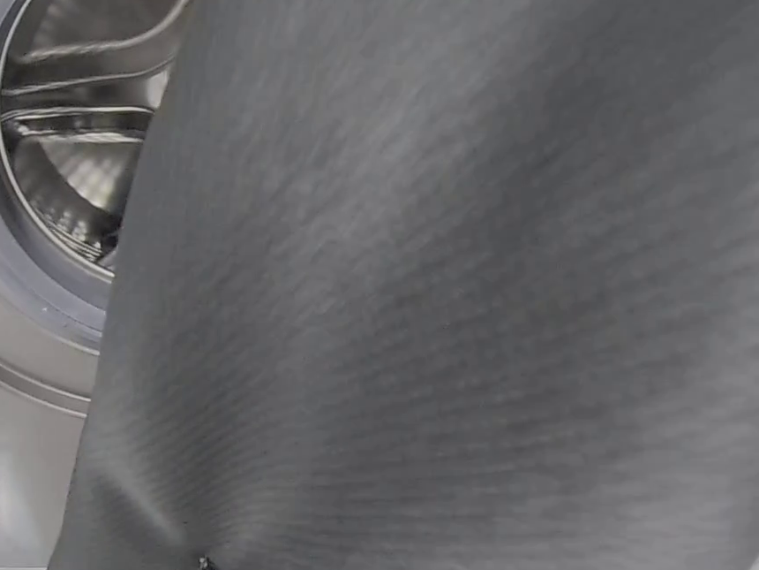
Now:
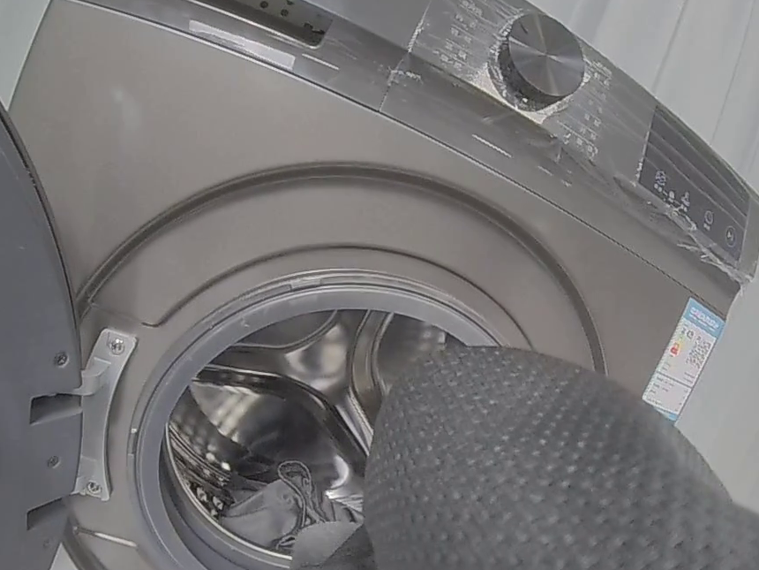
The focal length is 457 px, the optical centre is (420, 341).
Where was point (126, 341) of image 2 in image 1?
out of view
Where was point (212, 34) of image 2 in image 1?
out of view
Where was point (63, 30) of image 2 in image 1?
out of view
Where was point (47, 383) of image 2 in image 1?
out of view
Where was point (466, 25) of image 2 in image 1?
out of view
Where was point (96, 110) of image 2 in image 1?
out of view
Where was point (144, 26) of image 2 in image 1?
out of view
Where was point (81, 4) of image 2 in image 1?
out of view
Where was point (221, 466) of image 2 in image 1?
[89, 237]
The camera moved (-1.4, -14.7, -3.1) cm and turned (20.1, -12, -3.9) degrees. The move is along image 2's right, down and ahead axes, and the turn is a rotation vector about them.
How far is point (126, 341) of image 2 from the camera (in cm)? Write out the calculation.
Match in image 1: out of view, so can't triangulate
Depth: about 26.4 cm
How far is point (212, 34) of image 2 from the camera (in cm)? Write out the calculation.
Match in image 1: out of view, so can't triangulate
Depth: about 21.7 cm
